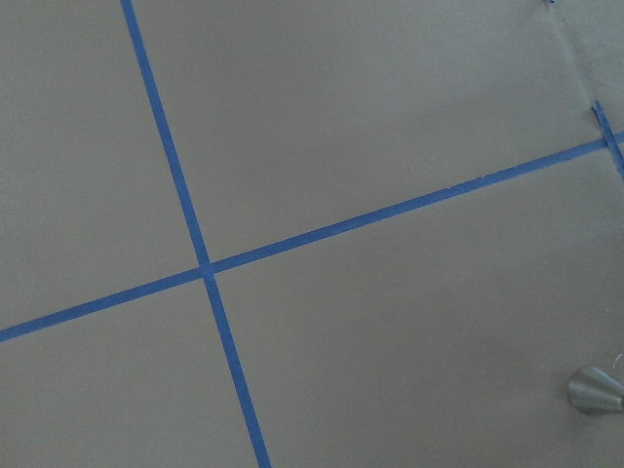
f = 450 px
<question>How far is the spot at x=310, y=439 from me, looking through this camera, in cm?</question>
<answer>About 38.7 centimeters.</answer>
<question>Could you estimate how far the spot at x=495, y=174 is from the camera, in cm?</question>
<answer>Approximately 42.4 centimeters.</answer>
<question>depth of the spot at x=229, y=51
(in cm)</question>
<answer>The camera is 43.1 centimeters from the spot at x=229, y=51.</answer>
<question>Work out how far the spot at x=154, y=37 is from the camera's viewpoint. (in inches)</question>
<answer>I'd estimate 16.9 inches.</answer>
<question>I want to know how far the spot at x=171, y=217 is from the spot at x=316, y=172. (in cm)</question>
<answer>It comes to 13.8 centimeters.</answer>
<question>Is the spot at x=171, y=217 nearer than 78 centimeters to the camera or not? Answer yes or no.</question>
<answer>Yes.</answer>
